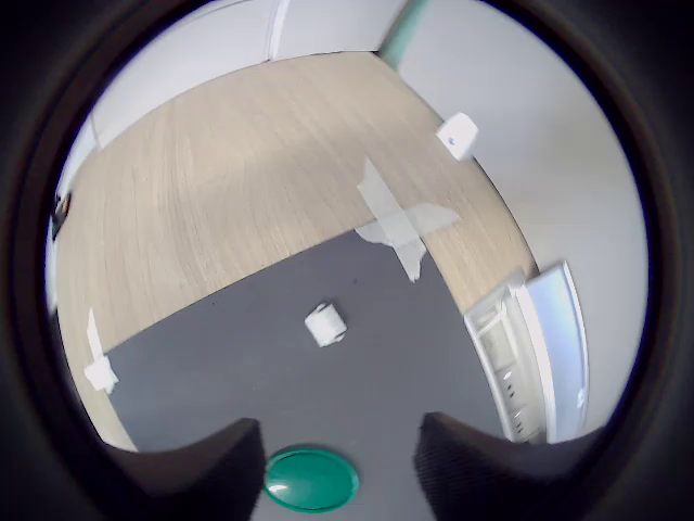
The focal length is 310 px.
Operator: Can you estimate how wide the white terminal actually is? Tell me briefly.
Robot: Just about 27 mm.
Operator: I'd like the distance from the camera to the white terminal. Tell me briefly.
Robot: Depth: 238 mm.
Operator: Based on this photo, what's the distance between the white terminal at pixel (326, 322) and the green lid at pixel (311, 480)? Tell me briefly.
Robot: The distance is about 151 mm.
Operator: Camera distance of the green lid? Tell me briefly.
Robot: The green lid sits about 197 mm away.
